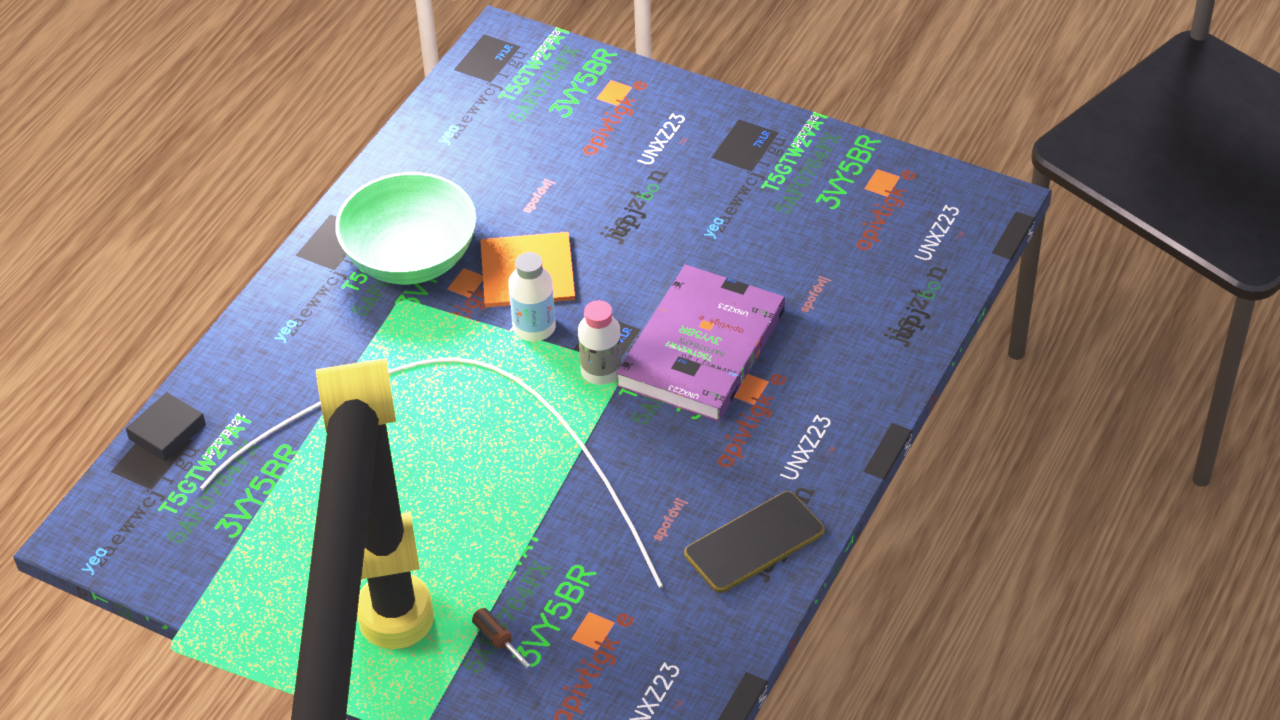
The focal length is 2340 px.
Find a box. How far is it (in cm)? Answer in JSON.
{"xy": [165, 426], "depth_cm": 257.1}
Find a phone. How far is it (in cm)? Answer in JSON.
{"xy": [754, 542], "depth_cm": 246.1}
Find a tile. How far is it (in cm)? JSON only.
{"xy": [504, 265], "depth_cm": 274.0}
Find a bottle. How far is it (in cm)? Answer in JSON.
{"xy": [532, 299], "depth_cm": 261.5}
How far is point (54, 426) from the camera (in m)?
3.847
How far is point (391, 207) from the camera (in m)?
2.782
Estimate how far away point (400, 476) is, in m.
2.541
